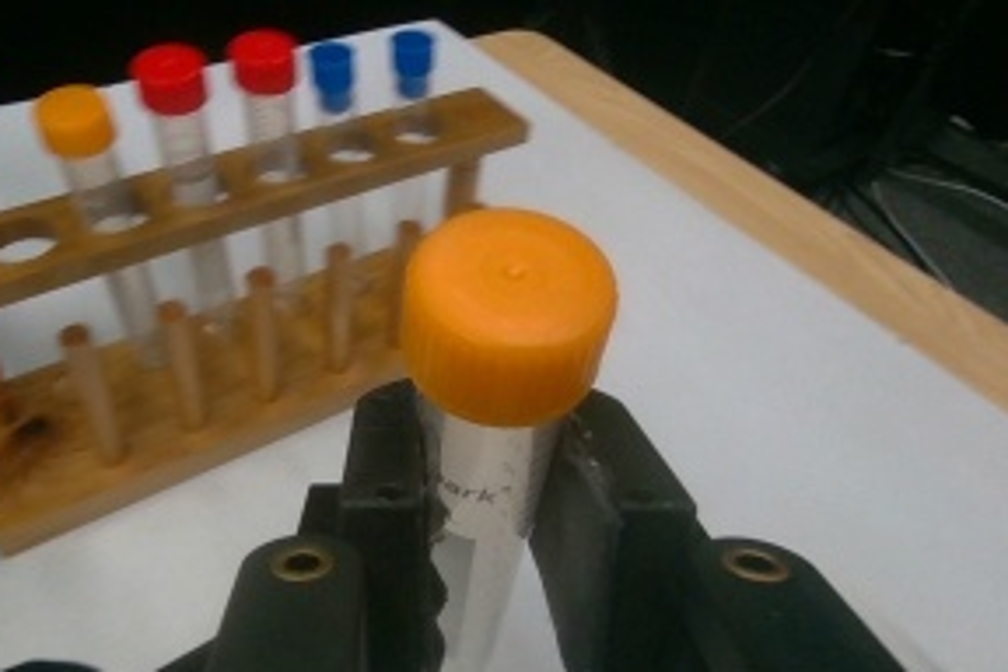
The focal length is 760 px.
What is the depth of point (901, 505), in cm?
29.9
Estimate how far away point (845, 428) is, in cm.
32.4
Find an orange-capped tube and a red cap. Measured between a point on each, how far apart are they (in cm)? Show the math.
Orange-capped tube: pixel (509, 278), depth ~ 6.0 cm
Red cap: pixel (264, 47), depth ~ 23.2 cm
Offset in the image plane ~ 11.3 cm
Depth offset = 23.2 - 6.0 = 17.2 cm
Straight-line distance = sqrt(offset in the image plane**2 + depth offset**2) = sqrt(11.3**2 + 17.2**2) = 20.6 cm
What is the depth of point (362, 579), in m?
0.068
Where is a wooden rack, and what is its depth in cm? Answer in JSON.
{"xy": [92, 432], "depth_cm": 25.5}
